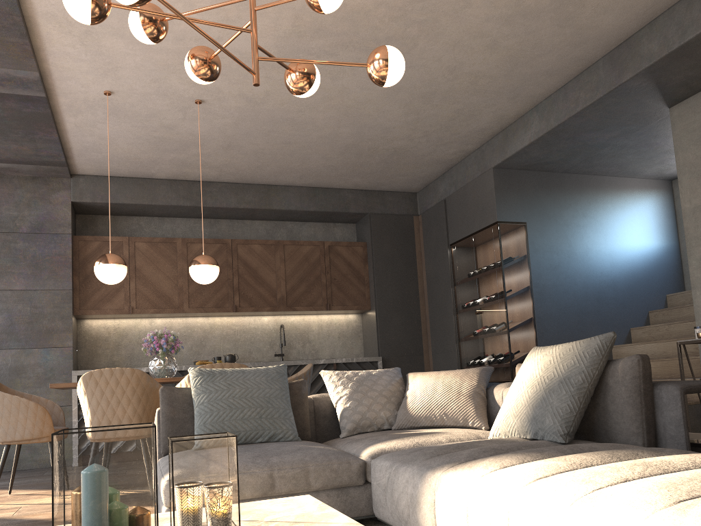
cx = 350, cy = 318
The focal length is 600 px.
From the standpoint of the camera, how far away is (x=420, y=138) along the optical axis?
239 inches

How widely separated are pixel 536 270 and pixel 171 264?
13.1 feet

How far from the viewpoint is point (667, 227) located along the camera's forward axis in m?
6.88

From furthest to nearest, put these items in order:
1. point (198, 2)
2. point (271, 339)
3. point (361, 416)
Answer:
point (271, 339)
point (198, 2)
point (361, 416)

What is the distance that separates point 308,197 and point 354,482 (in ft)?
17.1

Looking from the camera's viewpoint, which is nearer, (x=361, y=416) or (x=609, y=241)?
(x=361, y=416)

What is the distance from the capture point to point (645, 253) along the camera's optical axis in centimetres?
672

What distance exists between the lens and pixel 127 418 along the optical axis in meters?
3.79

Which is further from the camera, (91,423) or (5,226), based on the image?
(5,226)

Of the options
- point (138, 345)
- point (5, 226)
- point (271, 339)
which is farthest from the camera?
point (271, 339)

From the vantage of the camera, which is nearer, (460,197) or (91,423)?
(91,423)

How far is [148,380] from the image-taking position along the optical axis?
3.85m

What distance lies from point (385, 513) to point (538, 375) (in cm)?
83

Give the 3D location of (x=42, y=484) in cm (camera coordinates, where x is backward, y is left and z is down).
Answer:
(-483, 246, 133)

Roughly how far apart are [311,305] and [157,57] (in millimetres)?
3539

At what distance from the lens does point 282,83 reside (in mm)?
4824

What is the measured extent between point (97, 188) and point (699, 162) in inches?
227

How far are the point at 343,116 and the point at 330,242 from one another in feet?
7.26

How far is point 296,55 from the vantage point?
14.5 ft

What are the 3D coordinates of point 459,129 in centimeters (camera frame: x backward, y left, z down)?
(-591, -107, -185)

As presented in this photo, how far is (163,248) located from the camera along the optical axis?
682 cm

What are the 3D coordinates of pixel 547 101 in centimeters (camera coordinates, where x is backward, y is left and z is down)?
(-535, -174, -192)

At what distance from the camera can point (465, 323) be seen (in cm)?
678
